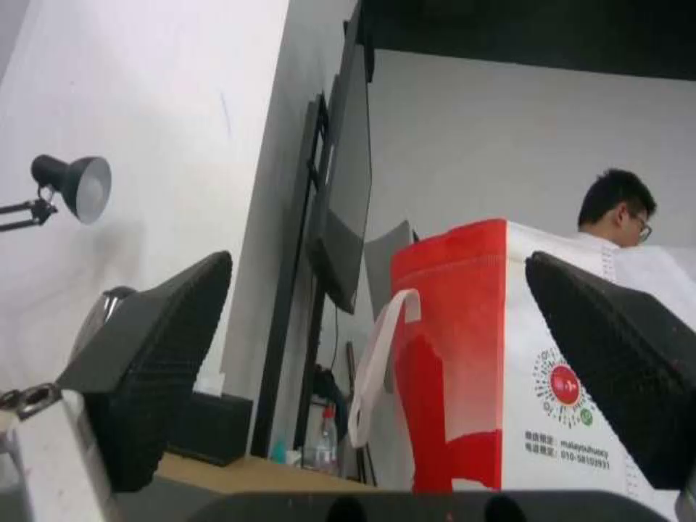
Query: How far away from the viewer does the surface at (449,465) sit in cm? A rough figure will do. Spell it out.
Result: twenty-eight centimetres
Query: Report the depth value at the surface at (25,135). Measure in cm. A rough figure will do. Spell it out.
Result: one hundred six centimetres
Query: How far from the camera would you say the surface at (155,80) is in cm? A rough figure will do. Spell it out.
Result: one hundred two centimetres
Query: Note to self: check how much farther the surface at (507,168) is from the camera than the surface at (349,157). Measure in cm. A rough figure will do. Spell it out.
Result: one hundred eighty-two centimetres
Query: depth of the surface at (56,112)
Measure in cm. A rough figure will do. Spell it out.
Result: one hundred five centimetres
Query: How far is the surface at (148,265) from where the picture was taken in cm? A rough figure will do. Spell it out.
Result: ninety-five centimetres
Query: Estimate the real-world distance between the surface at (56,112) and the surface at (449,465). Measure in cm. A rough figure will do. Spell it out.
Result: one hundred thirty centimetres
